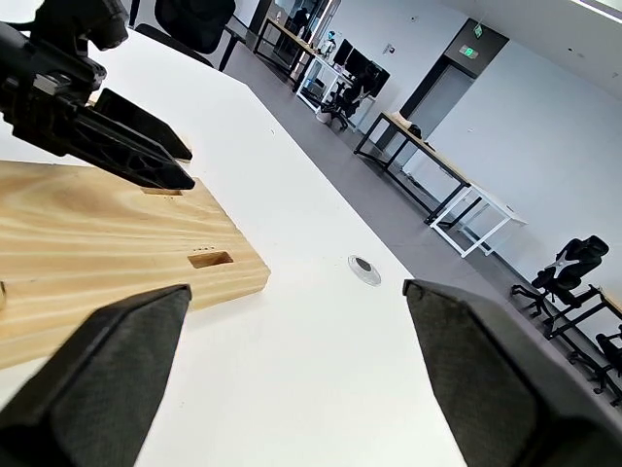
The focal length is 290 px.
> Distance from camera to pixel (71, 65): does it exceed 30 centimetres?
no
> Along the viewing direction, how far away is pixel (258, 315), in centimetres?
23.3 centimetres
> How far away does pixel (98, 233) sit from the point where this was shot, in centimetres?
18.2 centimetres
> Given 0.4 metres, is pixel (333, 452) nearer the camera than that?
yes
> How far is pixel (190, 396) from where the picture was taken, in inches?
6.6 inches
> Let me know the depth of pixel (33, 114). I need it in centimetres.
15.3 centimetres
